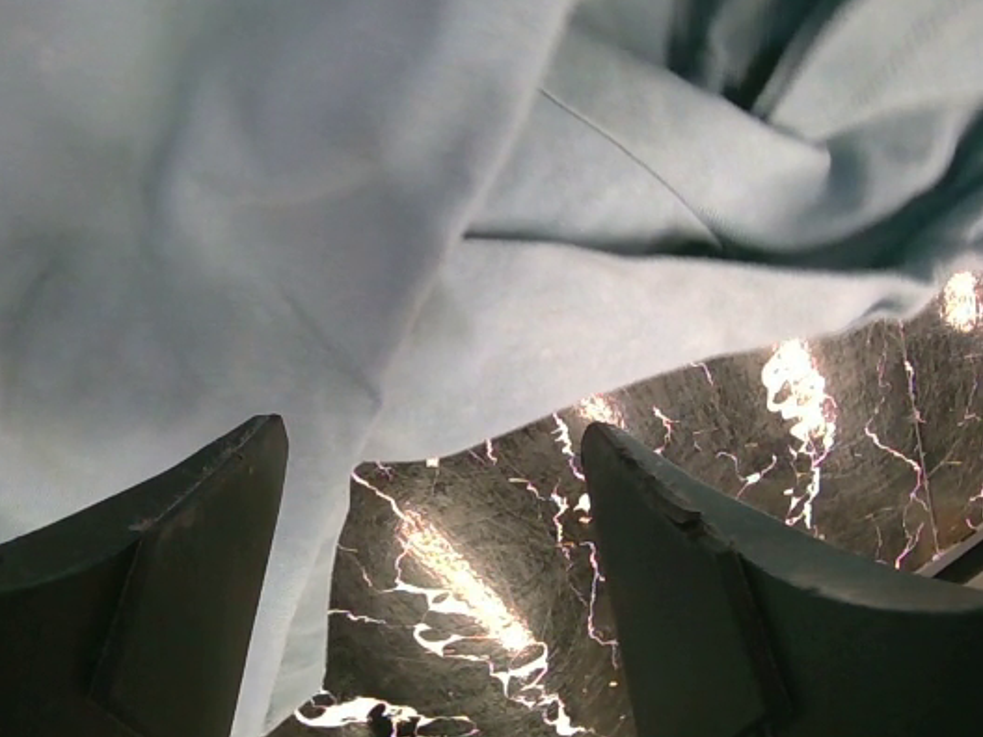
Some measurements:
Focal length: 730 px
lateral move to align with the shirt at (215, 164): Left: 4.9cm
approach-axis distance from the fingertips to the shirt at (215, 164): 5.2cm
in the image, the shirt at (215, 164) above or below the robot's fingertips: Above
